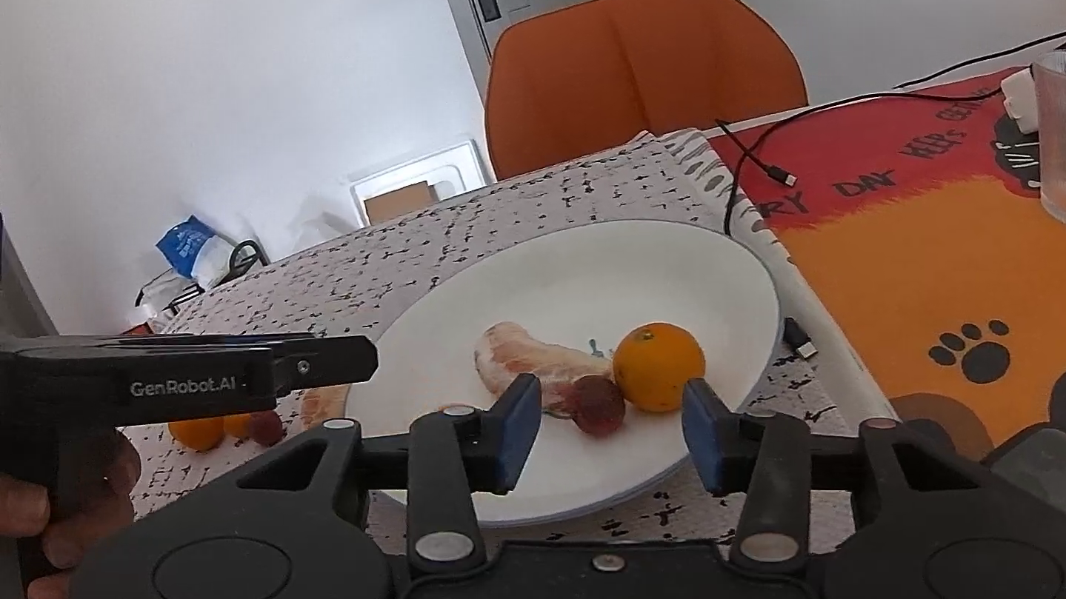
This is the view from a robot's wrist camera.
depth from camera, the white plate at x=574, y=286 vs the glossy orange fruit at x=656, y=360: farther
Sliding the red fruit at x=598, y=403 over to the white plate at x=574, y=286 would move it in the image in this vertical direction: up.
